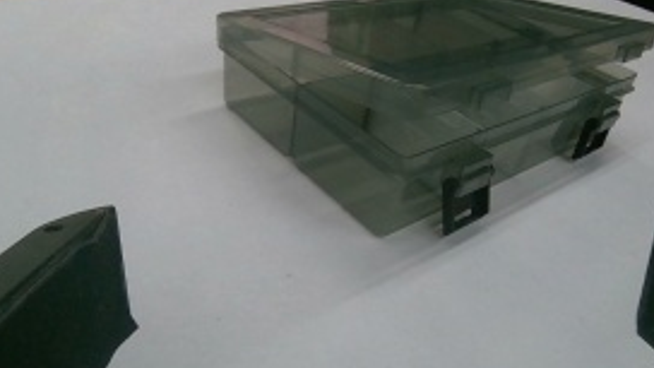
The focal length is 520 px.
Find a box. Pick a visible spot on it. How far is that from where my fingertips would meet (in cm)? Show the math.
Where the fingertips would meet: pixel (373, 226), depth ≈ 11.2 cm
Box: pixel (421, 90), depth ≈ 19.3 cm
Forward = object depth - fingertip depth = 19.3 - 11.2 = 8.1 cm
Right of the fingertips ≈ 2.5 cm
Down from the fingertips ≈ -4.9 cm
Total distance = √(forward² + right² + down²) = √(8.1² + 2.5² + (-4.9)²) = 9.8 cm
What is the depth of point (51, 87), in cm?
27.4
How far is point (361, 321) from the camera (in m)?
0.186
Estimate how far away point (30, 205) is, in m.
0.206
